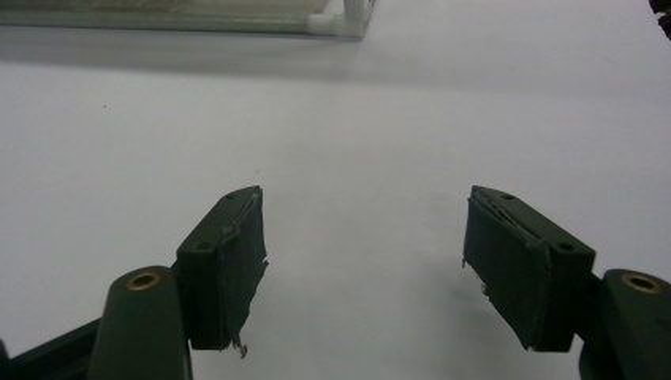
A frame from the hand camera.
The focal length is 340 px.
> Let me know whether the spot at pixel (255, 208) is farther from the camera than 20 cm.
Nope.
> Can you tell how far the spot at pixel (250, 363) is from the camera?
Approx. 11.2 cm.
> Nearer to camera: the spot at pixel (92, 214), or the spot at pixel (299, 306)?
The spot at pixel (299, 306).
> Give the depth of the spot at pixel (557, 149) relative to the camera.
Approx. 14.8 cm.
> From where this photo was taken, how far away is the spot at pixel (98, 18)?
Approx. 24.6 cm.
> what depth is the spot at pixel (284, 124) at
Approx. 17.2 cm.
